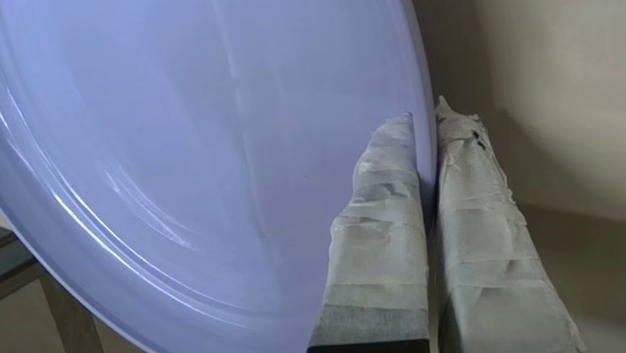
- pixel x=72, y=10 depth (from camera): 0.214 metres
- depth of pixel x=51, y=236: 0.263 metres
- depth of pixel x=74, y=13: 0.215 metres
